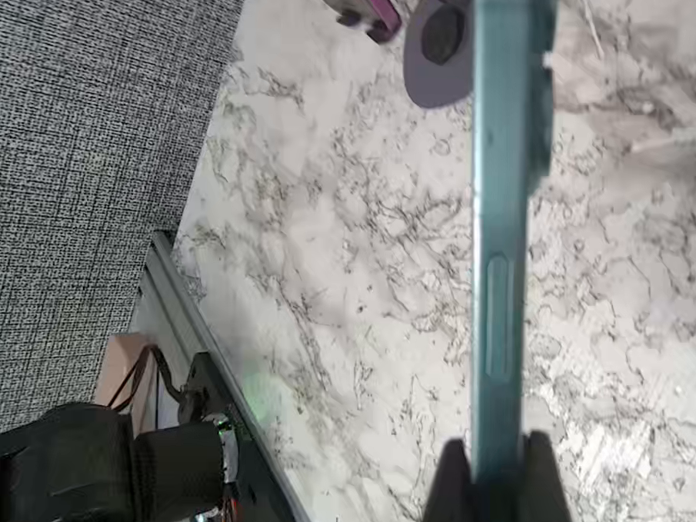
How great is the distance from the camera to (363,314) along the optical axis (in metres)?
0.358

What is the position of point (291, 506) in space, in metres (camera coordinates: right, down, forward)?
(-0.033, 0.158, 0.415)

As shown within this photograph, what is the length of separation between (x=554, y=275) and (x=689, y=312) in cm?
6.4

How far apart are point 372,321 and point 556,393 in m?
0.143

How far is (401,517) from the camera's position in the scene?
0.318 metres

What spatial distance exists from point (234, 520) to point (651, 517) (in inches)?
13.24

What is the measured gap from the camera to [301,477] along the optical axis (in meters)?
0.406

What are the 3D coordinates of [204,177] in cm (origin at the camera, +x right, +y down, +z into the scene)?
(-14.6, -8.8, 60.3)

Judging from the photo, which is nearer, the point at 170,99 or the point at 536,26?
the point at 536,26

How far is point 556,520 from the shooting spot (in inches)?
2.87

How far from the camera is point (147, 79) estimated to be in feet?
2.078

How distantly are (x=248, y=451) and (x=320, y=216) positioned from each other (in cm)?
17.9

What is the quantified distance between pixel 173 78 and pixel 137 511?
42.0 cm

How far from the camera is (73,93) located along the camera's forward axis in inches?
24.11

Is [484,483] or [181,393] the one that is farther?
[181,393]

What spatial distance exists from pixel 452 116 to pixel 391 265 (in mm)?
97

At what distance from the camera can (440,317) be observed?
29.8 centimetres

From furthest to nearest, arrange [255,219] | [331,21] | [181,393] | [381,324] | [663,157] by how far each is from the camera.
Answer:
[181,393], [255,219], [331,21], [381,324], [663,157]

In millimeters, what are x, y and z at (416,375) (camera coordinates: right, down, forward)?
(42, 61, 313)

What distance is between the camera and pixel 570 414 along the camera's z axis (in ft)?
0.740

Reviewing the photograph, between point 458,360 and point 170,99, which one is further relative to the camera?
point 170,99

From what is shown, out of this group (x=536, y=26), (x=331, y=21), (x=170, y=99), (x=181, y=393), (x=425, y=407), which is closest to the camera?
(x=536, y=26)

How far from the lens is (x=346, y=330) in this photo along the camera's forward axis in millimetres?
374
